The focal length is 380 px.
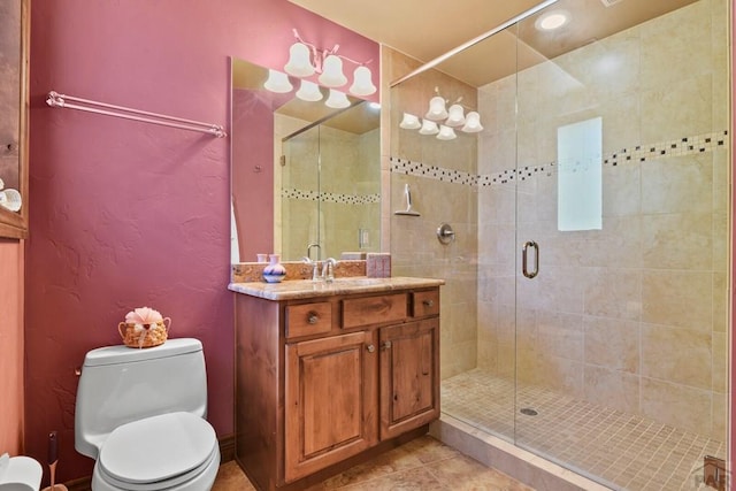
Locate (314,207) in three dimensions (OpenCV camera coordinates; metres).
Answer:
(-0.32, -0.23, 2.28)

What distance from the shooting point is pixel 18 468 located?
77cm

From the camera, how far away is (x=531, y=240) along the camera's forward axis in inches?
108

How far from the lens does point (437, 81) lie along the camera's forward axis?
282 centimetres

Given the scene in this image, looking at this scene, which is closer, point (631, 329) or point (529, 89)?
point (631, 329)

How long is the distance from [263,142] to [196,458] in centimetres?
153

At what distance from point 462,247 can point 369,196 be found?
96 centimetres

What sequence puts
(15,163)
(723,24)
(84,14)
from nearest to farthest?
(15,163) → (84,14) → (723,24)

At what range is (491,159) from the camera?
3.01 m

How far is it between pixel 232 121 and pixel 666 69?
96.4 inches

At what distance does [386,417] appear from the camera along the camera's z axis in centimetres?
187

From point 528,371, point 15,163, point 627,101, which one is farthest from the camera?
point 528,371

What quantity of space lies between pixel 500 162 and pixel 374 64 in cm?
122

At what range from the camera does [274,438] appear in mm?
1557

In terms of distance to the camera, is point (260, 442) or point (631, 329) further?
point (631, 329)

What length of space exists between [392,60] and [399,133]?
20.6 inches

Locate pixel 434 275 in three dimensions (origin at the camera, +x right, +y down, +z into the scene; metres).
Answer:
(0.50, 0.22, 2.82)

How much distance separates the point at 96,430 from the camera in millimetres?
1404

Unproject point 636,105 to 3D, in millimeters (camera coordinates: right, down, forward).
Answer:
(1627, -850, 2277)

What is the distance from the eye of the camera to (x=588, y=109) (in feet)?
8.14

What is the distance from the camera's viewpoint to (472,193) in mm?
3068

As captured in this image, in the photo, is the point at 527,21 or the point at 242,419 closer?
the point at 242,419

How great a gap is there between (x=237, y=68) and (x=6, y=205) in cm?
123
